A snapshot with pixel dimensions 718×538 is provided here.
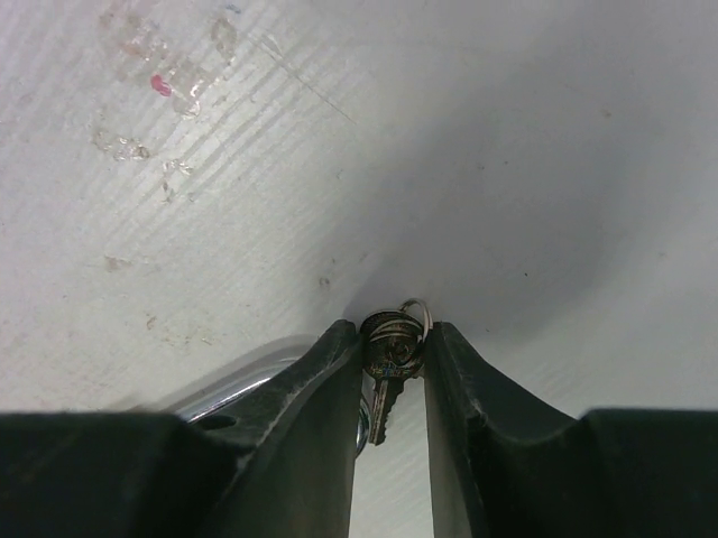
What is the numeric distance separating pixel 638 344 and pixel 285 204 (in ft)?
0.387

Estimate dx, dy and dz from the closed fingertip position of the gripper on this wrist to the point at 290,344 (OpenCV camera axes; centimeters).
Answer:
(-3.1, 0.5, 0.5)

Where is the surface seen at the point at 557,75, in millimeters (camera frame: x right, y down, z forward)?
(50, -49, 118)

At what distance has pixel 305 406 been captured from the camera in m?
0.081

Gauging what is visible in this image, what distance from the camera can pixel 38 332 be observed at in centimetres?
15.6

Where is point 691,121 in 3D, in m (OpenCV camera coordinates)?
(0.088, -0.039, 0.121)

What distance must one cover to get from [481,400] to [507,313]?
70mm

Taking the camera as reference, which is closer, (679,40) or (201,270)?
(679,40)

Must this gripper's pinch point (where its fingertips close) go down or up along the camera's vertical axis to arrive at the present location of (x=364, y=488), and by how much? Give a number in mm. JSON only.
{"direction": "down", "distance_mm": 62}

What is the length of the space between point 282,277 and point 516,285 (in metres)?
0.069

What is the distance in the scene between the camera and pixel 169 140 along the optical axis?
13.0 centimetres

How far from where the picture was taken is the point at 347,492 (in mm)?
117

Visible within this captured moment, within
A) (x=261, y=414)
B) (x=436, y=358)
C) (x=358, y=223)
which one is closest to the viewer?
(x=261, y=414)

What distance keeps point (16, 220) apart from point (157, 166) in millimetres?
44

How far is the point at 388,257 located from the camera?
5.52 inches

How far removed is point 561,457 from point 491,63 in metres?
0.106

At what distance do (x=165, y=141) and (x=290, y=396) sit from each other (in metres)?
0.081

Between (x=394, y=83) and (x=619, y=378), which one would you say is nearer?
(x=394, y=83)

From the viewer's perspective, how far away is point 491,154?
0.127 m

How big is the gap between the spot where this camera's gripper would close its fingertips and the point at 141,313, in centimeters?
7.5

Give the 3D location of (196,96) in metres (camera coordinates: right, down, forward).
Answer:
(-0.040, -0.043, 0.126)

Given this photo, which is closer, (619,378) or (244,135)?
(244,135)

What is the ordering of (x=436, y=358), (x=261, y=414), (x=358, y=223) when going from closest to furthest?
(x=261, y=414)
(x=436, y=358)
(x=358, y=223)

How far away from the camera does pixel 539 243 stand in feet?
0.447

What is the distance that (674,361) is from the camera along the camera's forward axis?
150 millimetres

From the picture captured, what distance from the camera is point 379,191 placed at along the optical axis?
0.133 metres

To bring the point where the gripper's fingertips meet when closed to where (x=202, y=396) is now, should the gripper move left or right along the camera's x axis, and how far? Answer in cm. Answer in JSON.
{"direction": "left", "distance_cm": 6.1}
